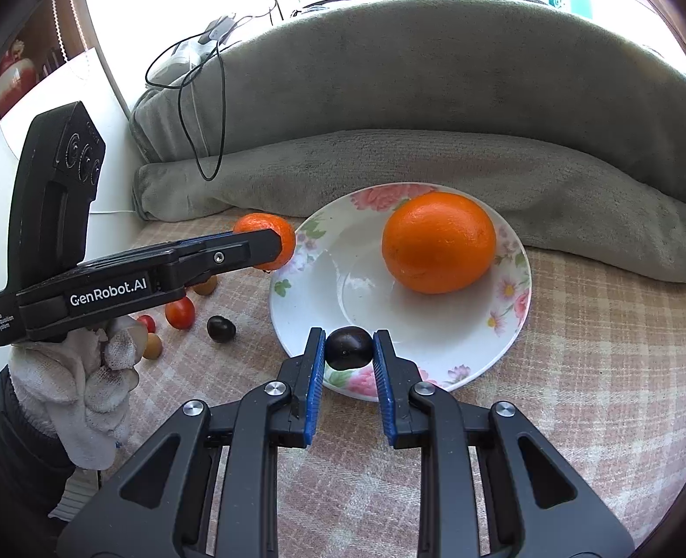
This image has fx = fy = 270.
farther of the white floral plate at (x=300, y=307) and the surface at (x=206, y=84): the surface at (x=206, y=84)
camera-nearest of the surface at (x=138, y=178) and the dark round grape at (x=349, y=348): the dark round grape at (x=349, y=348)
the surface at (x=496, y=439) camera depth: 2 inches
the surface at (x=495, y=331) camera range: 5 inches
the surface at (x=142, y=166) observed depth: 14 inches
